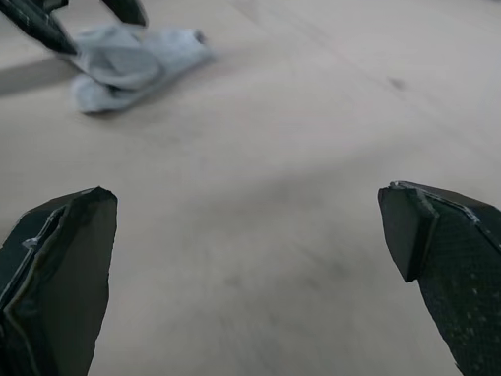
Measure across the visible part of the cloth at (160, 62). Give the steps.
Physical size: about 12.4 cm
Edge pixels: (82, 71), (210, 57)
Apparent size = sqrt((210 - 82)^2 + (71 - 57)^2) = 129 px
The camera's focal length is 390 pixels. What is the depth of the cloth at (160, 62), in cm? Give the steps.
Depth = focal length * physical size / apparent size = 390 * 12.4 / 129 = 37.5 cm
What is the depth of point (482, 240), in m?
0.066
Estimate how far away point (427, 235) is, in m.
0.081
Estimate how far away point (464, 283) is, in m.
0.071
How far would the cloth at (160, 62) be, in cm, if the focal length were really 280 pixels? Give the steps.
Depth = focal length * physical size / apparent size = 280 * 12.4 / 129 = 26.9 cm
